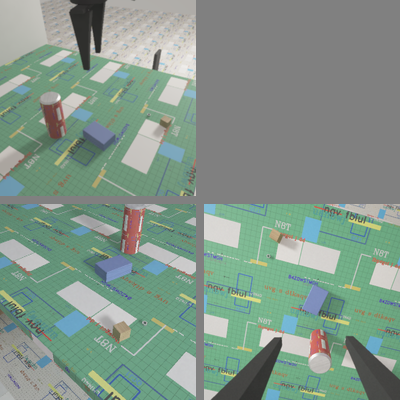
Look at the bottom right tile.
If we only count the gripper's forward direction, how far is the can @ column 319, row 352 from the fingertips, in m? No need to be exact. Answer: Approx. 0.11 m.
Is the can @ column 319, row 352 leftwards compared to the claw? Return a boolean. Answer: false
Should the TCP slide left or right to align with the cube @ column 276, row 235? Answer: left
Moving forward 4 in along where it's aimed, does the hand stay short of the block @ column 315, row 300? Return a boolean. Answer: true
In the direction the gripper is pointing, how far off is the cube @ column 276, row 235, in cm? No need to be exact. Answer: Around 22 cm to go.
